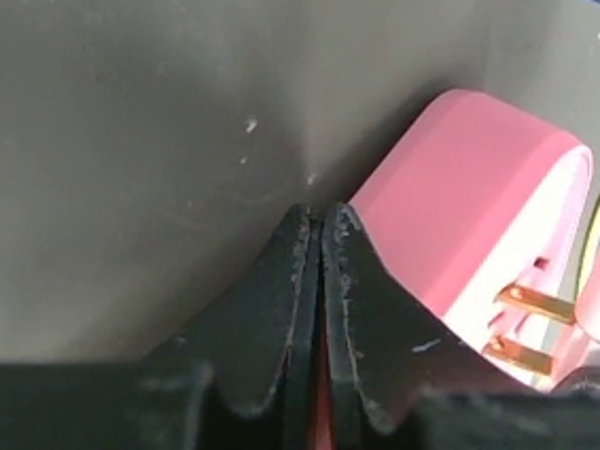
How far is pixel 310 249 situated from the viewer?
12.1 cm

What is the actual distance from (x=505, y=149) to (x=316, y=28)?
0.04 meters

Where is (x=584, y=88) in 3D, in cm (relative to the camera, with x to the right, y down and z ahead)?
(7.1, -3.4, 20.3)

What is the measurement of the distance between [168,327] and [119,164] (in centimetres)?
3.9

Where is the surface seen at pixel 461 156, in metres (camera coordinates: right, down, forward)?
(0.030, -0.013, 0.154)

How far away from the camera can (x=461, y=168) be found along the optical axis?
6.00 inches

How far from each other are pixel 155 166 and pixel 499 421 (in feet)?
0.37

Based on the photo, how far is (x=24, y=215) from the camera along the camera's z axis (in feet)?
0.42

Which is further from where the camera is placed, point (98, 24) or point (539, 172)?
point (539, 172)

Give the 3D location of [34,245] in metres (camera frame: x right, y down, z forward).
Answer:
(-0.042, 0.003, 0.133)

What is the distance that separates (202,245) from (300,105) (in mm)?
31

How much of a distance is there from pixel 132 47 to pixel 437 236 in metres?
0.06

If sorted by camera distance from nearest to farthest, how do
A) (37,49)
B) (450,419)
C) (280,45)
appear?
1. (450,419)
2. (37,49)
3. (280,45)

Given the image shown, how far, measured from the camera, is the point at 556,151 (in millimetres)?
148

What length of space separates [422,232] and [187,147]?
44mm

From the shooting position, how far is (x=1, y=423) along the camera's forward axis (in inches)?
1.33

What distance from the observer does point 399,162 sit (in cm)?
16.2

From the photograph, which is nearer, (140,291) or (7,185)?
(7,185)

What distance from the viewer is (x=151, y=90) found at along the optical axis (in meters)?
0.13

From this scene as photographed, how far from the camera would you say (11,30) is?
0.11m

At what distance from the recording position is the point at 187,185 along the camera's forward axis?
0.14 meters

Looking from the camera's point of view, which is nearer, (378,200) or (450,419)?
(450,419)

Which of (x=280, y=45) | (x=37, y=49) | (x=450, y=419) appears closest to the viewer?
(x=450, y=419)
